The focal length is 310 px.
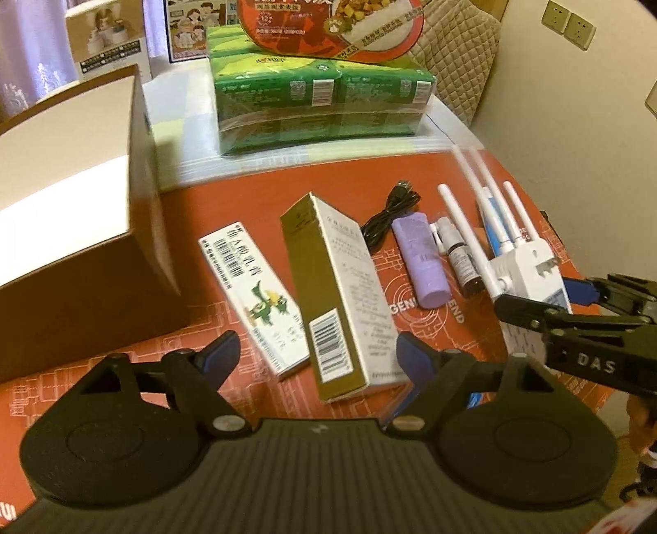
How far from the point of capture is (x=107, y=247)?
12.0 centimetres

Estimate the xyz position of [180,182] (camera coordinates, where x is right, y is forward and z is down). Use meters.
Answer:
(-0.151, 0.301, -0.085)

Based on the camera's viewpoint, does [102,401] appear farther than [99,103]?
No

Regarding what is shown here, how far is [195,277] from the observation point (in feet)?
0.810

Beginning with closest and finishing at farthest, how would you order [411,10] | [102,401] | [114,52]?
1. [102,401]
2. [411,10]
3. [114,52]

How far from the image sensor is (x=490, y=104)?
0.812 metres

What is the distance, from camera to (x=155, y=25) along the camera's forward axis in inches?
15.33

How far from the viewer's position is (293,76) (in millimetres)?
271

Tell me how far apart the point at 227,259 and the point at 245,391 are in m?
0.100

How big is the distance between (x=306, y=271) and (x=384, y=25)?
0.297 meters

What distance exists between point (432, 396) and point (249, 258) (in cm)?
18.7

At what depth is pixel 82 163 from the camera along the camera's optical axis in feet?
0.920

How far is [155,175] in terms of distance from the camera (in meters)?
0.273

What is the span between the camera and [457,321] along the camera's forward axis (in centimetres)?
25.1

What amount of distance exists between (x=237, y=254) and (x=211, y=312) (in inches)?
2.02

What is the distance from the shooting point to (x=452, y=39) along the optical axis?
60.4 centimetres

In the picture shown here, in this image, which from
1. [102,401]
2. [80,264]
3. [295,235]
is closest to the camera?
[102,401]

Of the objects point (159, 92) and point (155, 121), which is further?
point (159, 92)

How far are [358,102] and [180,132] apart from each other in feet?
0.755

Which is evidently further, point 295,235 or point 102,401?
point 295,235

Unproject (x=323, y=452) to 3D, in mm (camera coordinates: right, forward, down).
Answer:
(1, 52, 38)

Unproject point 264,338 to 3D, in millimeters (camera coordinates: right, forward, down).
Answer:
(-37, 199, 52)

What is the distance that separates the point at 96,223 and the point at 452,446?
0.295m
